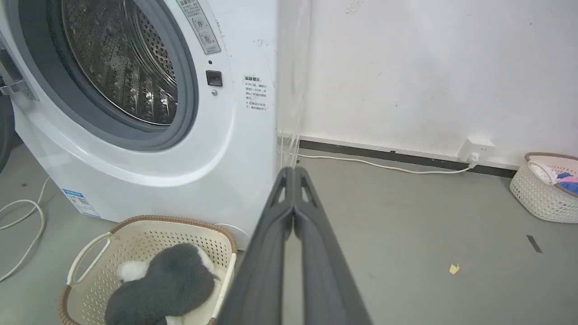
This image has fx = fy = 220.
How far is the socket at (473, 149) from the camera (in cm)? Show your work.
True size ~ 11.3 cm
Opposite edges: (461, 148), (492, 152)
Size in pixels = sqrt((492 - 461)**2 + (152 - 148)**2) = 31 px
Depth = focal length * true size / size in pixels = 220 * 11.3 / 31 = 80.2 cm
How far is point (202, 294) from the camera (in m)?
0.46
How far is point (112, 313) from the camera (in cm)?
40.7
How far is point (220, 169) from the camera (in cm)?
40.6
